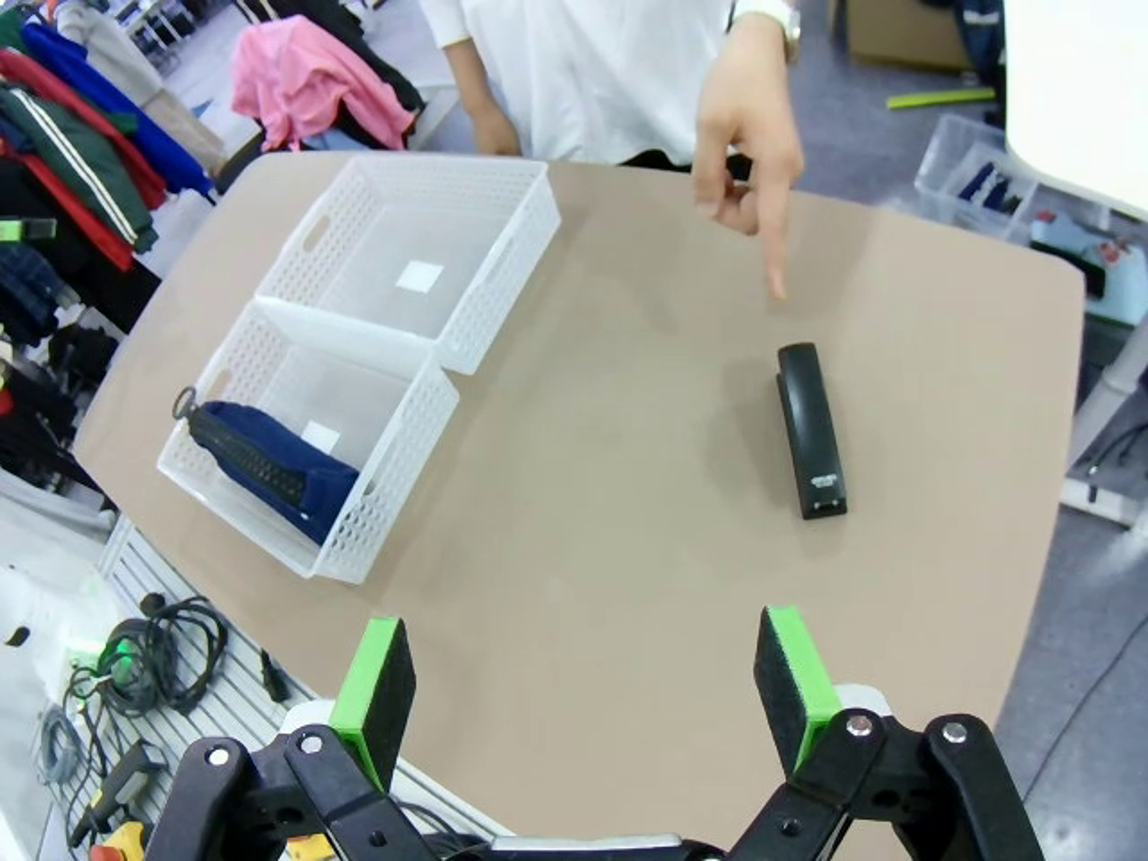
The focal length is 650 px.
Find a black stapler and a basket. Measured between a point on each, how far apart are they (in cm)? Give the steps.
Black stapler: pixel (818, 474), depth ≈ 41.2 cm
Basket: pixel (420, 246), depth ≈ 69.4 cm
Gap across the image ≈ 41.3 cm
Depth gap = 69.4 - 41.2 = 28.2 cm
Distance = √(gap across the image² + depth gap²) = √(41.3² + 28.2²) = 50.0 cm
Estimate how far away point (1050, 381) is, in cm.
41.1
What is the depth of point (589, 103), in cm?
68.4
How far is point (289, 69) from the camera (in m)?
1.789
